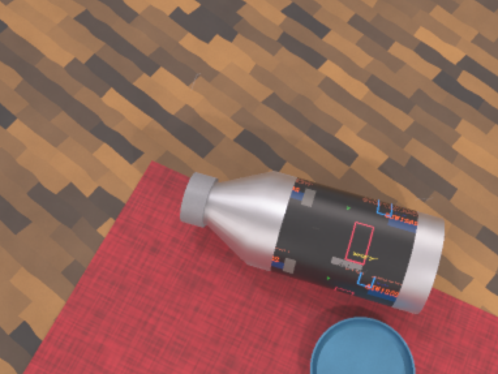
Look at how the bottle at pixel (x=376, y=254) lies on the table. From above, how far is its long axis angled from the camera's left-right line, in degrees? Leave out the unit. 17
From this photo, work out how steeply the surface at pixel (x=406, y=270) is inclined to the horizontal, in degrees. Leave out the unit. 30
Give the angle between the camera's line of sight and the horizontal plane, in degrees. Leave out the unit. 68
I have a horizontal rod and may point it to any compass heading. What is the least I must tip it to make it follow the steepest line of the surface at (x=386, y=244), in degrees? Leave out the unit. 9
